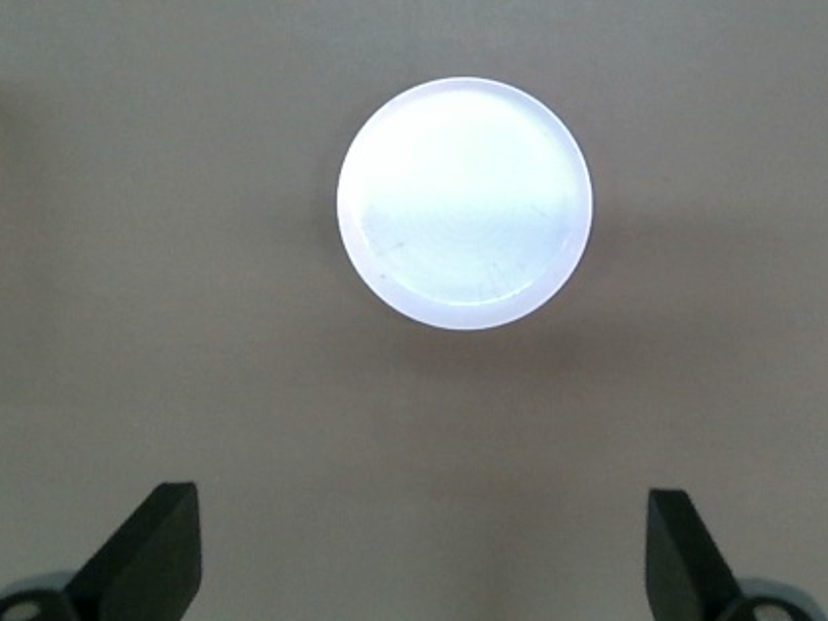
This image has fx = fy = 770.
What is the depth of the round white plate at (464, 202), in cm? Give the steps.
Real span: about 18.4 cm
Opposite edges: (338, 204), (590, 204)
Span in pixels = 590 - 338 = 252 px
Depth = focal length * real span / span in pixels = 770 * 18.4 / 252 = 56.2 cm
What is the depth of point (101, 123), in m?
0.57
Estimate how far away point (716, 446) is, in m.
0.60
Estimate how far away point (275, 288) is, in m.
0.59
